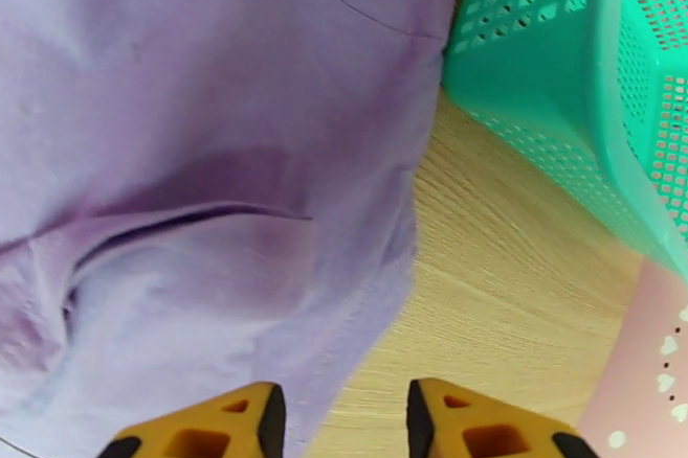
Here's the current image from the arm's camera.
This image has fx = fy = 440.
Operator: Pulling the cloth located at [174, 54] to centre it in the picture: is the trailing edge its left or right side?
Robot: Left.
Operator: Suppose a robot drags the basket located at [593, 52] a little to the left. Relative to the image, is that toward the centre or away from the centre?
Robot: Toward the centre.
